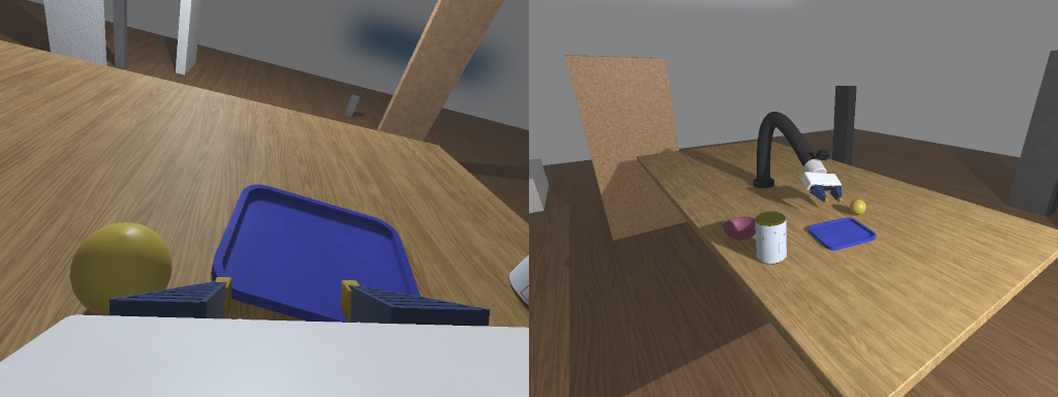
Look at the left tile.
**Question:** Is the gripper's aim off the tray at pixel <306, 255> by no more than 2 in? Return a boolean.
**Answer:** True

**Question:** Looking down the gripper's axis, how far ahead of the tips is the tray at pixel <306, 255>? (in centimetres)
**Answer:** 10.6 cm forward.

